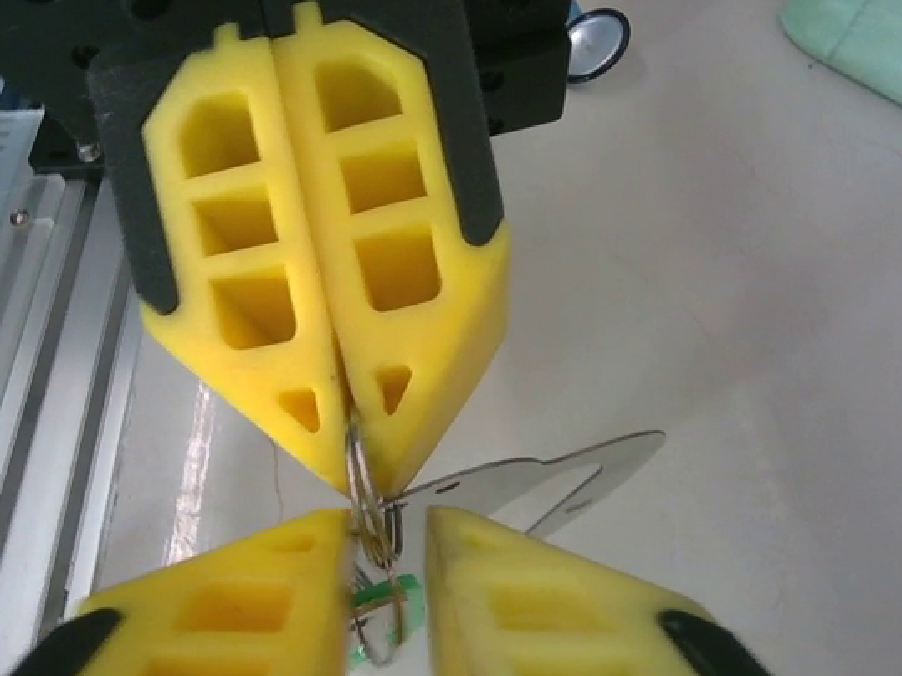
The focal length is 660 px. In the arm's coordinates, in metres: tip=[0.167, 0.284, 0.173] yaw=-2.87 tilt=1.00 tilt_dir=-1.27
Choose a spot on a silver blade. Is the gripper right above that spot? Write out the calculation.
Silver blade: pixel (611, 460)
Spot straight below the gripper: (391, 541)
Error right in the image ≈ 0.081 m
Error up in the image ≈ 0.060 m
Image right, in the arm's axes = (cos(yaw), sin(yaw)) = (cos(-2.87), sin(-2.87)) = (-0.963, -0.268)
Image up, in the arm's axes = (-sin(yaw), cos(yaw)) = (0.268, -0.963)
Move = error right · image right + error up · image up = 0.081 · (-0.963, -0.268) + 0.060 · (0.268, -0.963) = (-0.062, -0.079) m
New position = tip + move = (0.167, 0.284) + (-0.062, -0.079) = (0.105, 0.205) m
Length of the move = √((-0.062)² + (-0.079)²) = 0.100 m
Lined up (within 0.02 m)? 0.100 ≥ 0.02, so no
